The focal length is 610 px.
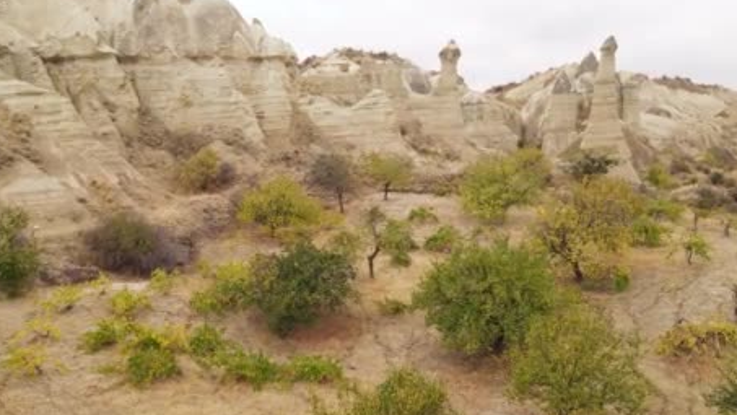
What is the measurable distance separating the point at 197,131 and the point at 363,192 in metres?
8.88

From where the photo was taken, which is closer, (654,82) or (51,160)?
(51,160)

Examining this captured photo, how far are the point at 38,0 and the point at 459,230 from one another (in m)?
22.7

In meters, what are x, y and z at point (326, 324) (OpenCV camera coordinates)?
(-1.19, 3.30, 17.20)

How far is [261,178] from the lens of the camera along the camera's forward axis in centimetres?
2819

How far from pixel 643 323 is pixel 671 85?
196 ft

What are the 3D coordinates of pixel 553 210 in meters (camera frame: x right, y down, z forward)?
(6.36, 0.11, 20.93)

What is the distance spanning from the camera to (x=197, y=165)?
2688 centimetres

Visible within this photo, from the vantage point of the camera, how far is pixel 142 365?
13.3 meters

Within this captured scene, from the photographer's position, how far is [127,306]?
16.3 metres

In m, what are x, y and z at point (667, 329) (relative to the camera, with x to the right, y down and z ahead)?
(7.94, 3.24, 16.11)

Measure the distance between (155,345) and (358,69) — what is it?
92.8ft

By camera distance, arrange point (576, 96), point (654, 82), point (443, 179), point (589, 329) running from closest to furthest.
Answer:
point (589, 329) < point (443, 179) < point (576, 96) < point (654, 82)

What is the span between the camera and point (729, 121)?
61.9m

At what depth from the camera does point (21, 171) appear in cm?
2123

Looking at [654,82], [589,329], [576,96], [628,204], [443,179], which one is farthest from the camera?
[654,82]

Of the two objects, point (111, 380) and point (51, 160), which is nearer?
point (111, 380)

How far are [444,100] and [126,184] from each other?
22.6m

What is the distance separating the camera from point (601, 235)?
20.1 m

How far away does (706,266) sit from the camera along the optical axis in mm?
20704

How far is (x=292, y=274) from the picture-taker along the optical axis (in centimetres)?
1702

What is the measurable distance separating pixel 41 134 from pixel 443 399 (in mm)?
20085

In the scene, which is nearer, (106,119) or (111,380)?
(111,380)
